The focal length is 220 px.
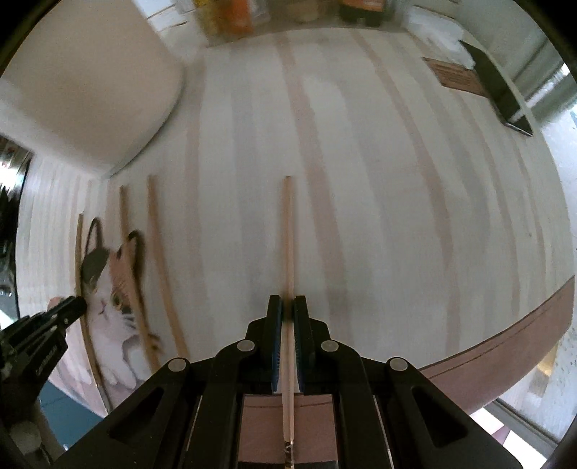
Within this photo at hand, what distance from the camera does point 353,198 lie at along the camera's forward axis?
13.2cm

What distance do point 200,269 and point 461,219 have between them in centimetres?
18.5

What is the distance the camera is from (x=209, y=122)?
0.150m

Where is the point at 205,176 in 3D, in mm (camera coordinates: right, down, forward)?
(-59, -49, 146)

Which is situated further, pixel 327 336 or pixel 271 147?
pixel 271 147

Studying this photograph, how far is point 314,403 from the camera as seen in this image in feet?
0.400

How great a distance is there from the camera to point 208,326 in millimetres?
136

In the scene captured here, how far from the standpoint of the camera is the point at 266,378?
6.6 cm

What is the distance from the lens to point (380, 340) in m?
0.122

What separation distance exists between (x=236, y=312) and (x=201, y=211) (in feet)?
0.234

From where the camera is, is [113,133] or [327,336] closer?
[327,336]

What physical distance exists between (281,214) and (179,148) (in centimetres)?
10.2

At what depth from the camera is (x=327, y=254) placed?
131mm

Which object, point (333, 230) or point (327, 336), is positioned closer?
point (327, 336)

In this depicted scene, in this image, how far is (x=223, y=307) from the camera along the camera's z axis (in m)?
0.136

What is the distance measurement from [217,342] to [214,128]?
15.6 cm

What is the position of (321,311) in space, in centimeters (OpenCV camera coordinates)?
(2.0, 3.9, 12.8)
